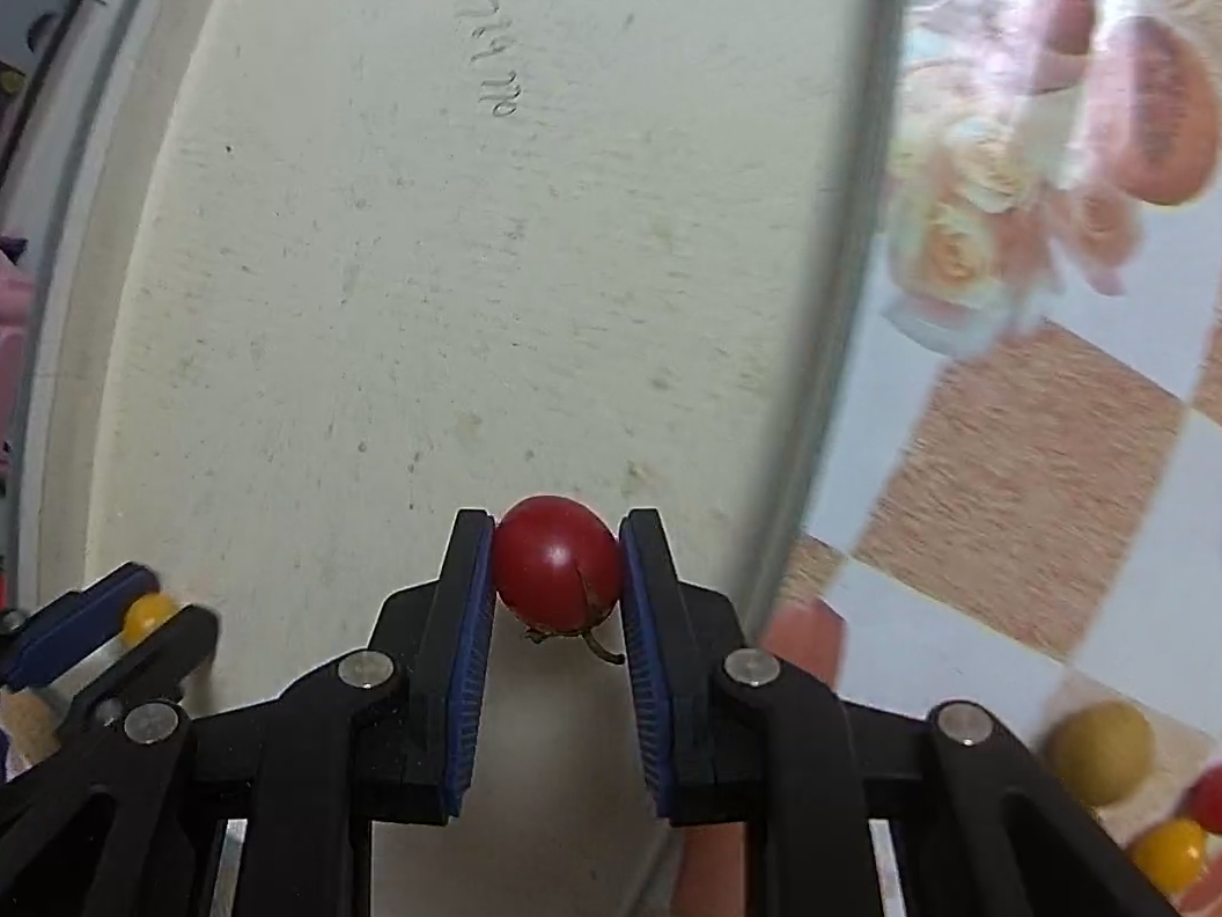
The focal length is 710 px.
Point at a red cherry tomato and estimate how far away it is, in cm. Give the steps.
Pixel: (557, 570)
Edges: (555, 495), (558, 637)
Apparent size = √((558 − 555)² + (637 − 495)²) = 142 px
Physical size ≈ 2.3 cm
Distance = focal length × physical size ÷ apparent size = 710 × 2.3 ÷ 142 = 11.5 cm
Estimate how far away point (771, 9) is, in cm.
14.6
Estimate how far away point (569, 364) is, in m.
0.155
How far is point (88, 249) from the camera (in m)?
0.182
